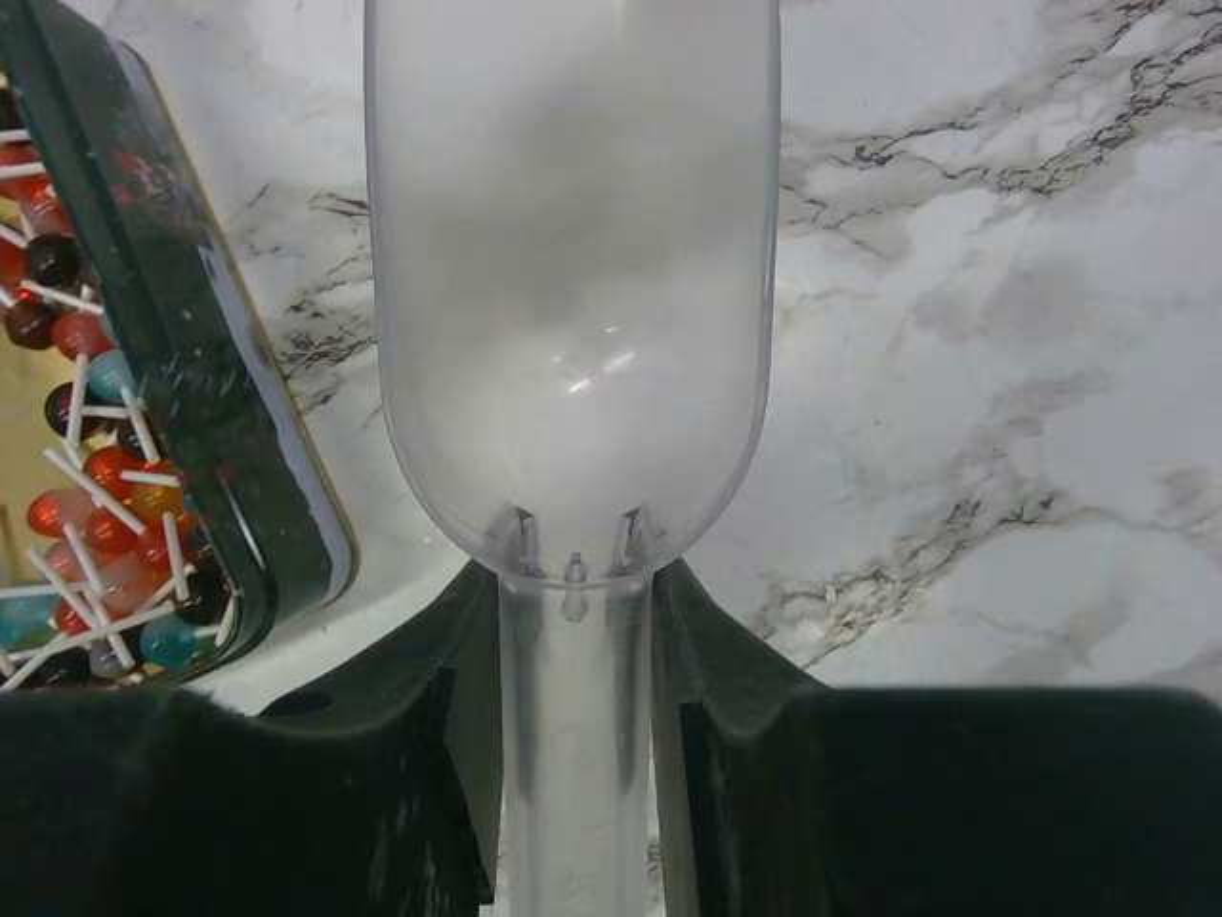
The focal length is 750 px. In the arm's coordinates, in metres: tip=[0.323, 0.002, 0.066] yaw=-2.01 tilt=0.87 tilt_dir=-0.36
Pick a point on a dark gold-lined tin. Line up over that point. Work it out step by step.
Dark gold-lined tin: at (191, 440)
Going straight down, the gripper lands at: (614, 536)
Error right in the image ~ -0.086 m
Error up in the image ~ 0.026 m
Image right, in the arm's axes = (cos(yaw), sin(yaw)) = (cos(-2.01), sin(-2.01)) = (-0.425, -0.905)
Image up, in the arm's axes = (-sin(yaw), cos(yaw)) = (0.905, -0.425)
Move = error right * image right + error up * image up = -0.086 * (-0.425, -0.905) + 0.026 * (0.905, -0.425) = (0.060, 0.067) m
Goal = tip + move = (0.323, 0.002) + (0.060, 0.067) = (0.383, 0.069) m
Length of the move = sqrt(0.060**2 + 0.067**2) = 0.090 m
Lined up before moving (within 0.02 m)? 0.090 >= 0.02, so no
